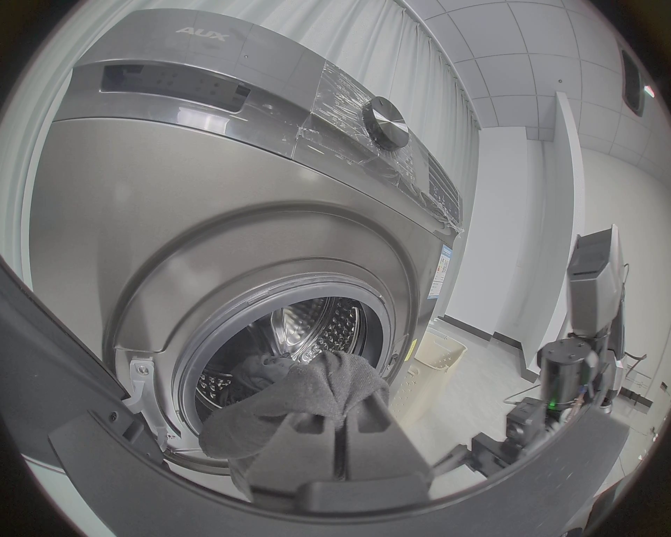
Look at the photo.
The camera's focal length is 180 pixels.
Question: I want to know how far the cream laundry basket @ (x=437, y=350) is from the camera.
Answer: approx. 817 millimetres

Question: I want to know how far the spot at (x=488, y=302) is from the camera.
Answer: approx. 1777 millimetres

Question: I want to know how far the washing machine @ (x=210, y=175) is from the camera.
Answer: approx. 96 millimetres

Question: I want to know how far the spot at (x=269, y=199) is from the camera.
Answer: approx. 124 millimetres

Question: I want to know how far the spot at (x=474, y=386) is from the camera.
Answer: approx. 877 millimetres

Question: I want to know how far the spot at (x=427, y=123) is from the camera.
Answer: approx. 1027 millimetres

